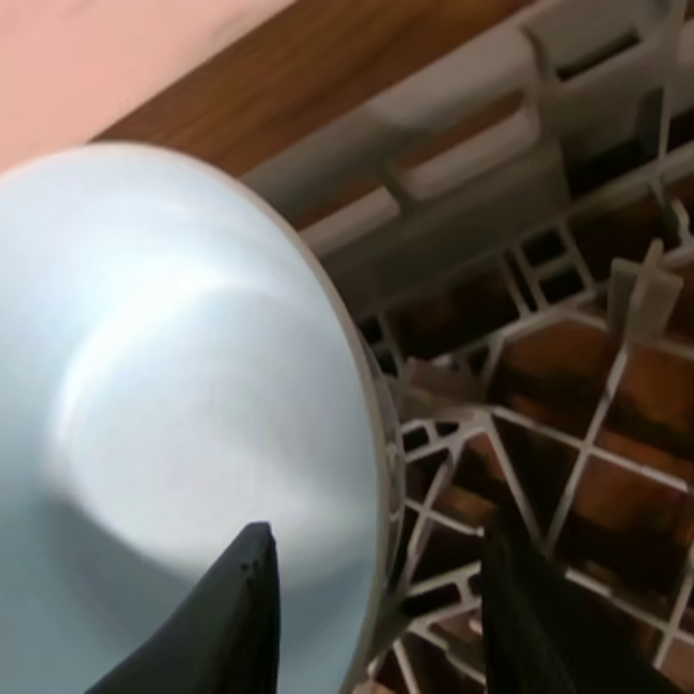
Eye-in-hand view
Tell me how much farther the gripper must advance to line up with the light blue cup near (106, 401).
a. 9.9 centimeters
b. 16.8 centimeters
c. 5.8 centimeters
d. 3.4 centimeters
c.
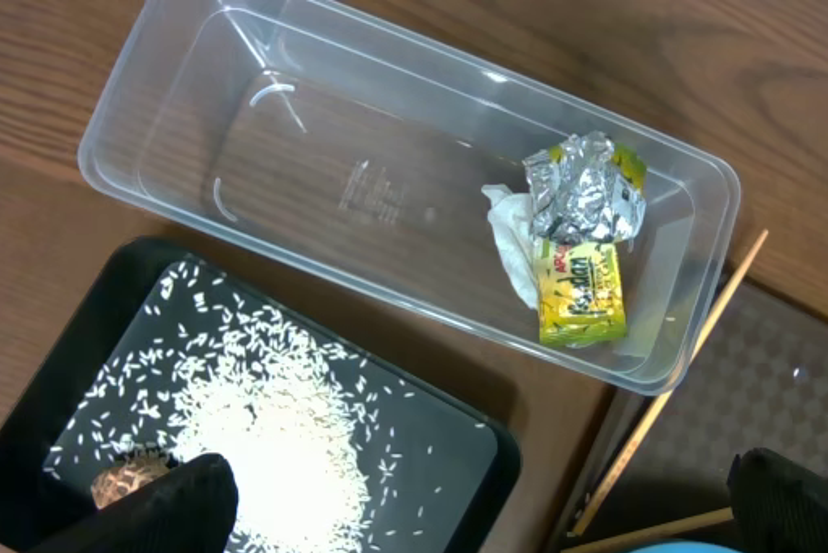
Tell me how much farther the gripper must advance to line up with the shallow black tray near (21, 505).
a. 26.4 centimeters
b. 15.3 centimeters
b.
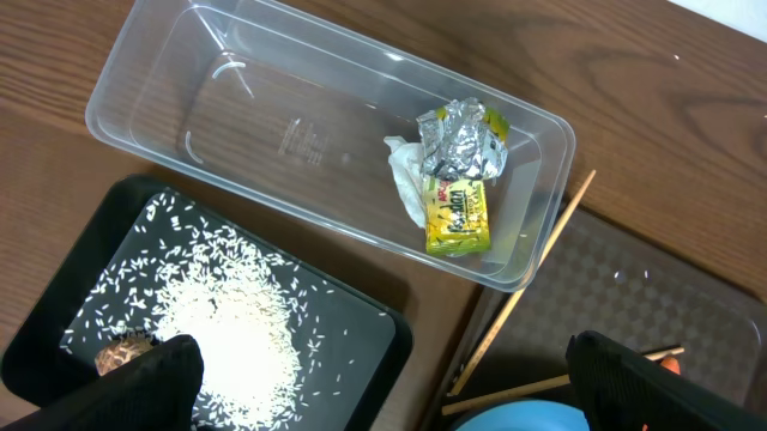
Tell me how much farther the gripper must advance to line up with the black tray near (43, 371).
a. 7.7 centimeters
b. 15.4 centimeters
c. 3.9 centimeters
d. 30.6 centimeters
b.
